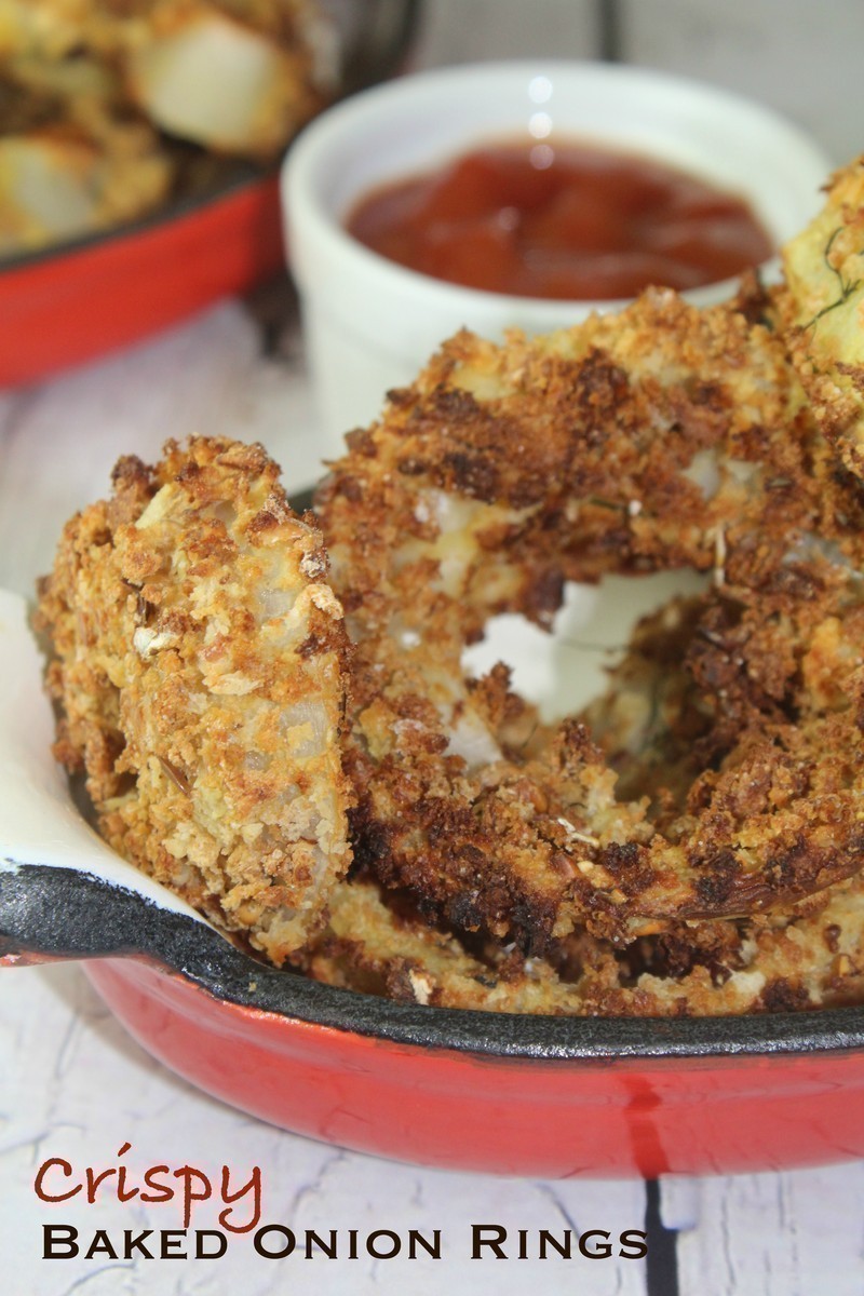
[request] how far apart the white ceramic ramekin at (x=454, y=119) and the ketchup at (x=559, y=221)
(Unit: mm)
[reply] 41 millimeters.
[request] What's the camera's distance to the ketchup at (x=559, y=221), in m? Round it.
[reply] 0.35 meters.
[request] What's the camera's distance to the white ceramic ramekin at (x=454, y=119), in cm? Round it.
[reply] 38 centimeters.
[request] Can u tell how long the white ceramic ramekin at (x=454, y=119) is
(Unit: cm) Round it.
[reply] 8 centimeters.
